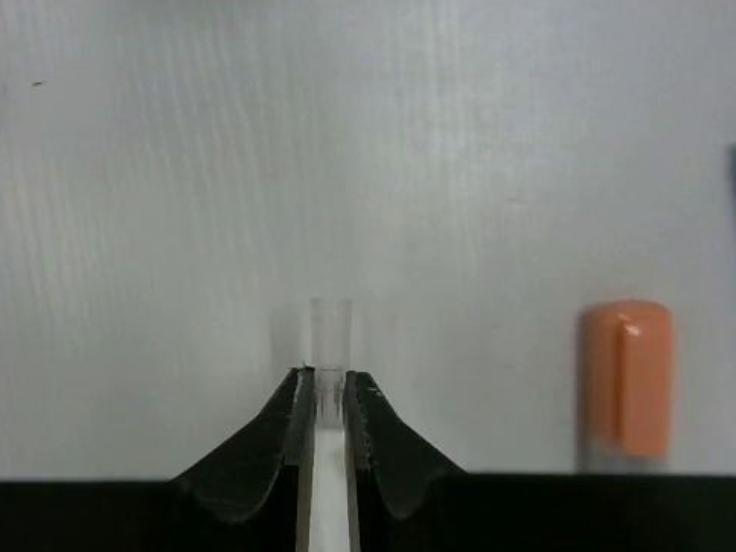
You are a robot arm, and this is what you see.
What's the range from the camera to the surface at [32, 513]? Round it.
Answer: about 3 centimeters
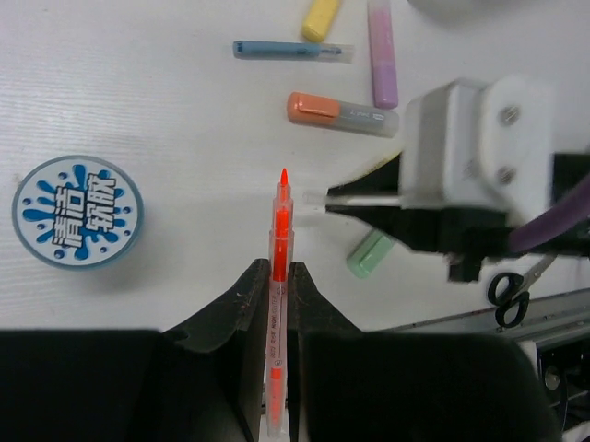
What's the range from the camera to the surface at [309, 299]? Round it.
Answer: about 10 centimeters
